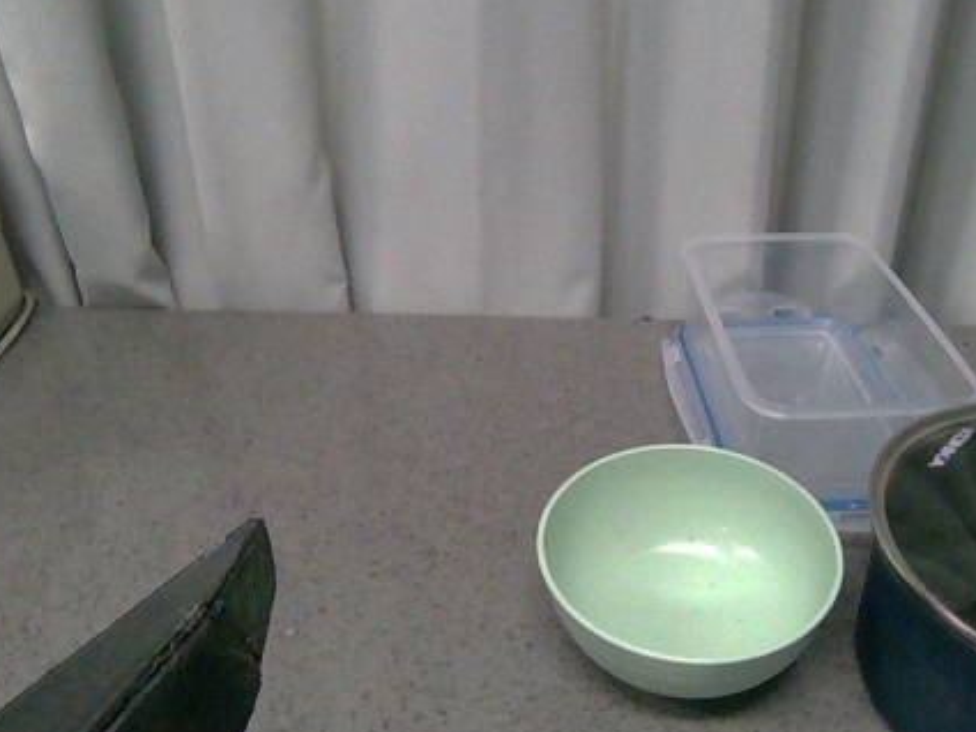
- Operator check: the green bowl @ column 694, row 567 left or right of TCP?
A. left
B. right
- B. right
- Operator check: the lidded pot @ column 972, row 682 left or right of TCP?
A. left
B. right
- B. right
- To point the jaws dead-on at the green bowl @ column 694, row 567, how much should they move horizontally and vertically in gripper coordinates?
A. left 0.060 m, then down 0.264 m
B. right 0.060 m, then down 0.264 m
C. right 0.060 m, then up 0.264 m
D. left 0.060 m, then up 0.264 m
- B. right 0.060 m, then down 0.264 m
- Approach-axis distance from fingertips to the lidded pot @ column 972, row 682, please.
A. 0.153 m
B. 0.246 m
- A. 0.153 m
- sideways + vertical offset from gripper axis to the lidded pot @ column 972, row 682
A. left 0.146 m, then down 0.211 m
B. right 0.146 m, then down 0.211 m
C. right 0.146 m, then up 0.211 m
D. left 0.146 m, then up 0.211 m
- B. right 0.146 m, then down 0.211 m
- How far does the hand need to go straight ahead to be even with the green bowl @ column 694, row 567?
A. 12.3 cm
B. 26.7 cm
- B. 26.7 cm
